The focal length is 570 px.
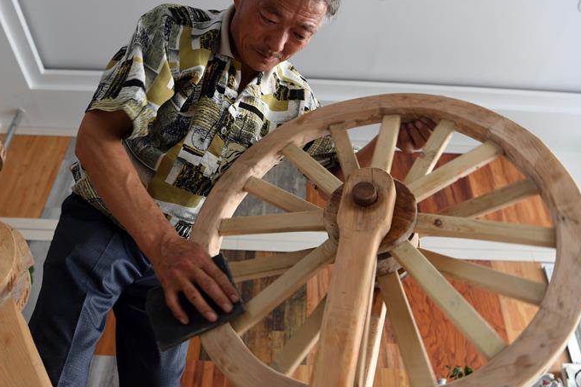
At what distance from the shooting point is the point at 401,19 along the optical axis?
350 cm

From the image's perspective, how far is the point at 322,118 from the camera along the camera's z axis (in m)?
1.17

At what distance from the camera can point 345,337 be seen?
79 centimetres

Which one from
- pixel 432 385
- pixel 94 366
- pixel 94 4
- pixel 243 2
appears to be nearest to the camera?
pixel 432 385

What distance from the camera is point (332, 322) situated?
2.63 feet

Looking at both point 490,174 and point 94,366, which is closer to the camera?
point 94,366

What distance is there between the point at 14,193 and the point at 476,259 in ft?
9.72

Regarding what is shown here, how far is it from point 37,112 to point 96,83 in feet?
1.81

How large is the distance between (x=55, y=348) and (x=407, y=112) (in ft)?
2.88

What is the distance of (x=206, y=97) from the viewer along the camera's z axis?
1363 mm

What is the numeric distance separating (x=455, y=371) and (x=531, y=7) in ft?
7.31

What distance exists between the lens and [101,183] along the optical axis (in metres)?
1.11

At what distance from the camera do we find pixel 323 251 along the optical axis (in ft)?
3.23

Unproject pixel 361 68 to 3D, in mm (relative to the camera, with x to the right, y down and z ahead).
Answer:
(475, -838, 3809)

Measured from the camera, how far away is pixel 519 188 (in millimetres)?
1011

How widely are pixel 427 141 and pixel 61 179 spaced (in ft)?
10.5

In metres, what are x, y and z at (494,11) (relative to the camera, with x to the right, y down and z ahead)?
(1.25, -1.11, 3.47)

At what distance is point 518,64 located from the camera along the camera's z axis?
3775mm

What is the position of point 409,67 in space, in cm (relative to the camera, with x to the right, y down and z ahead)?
(80, -84, 381)

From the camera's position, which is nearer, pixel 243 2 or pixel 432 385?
pixel 432 385

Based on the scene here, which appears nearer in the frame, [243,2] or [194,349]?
[243,2]

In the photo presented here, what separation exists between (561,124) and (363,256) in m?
3.65

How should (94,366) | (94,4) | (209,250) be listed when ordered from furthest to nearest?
(94,4) → (94,366) → (209,250)
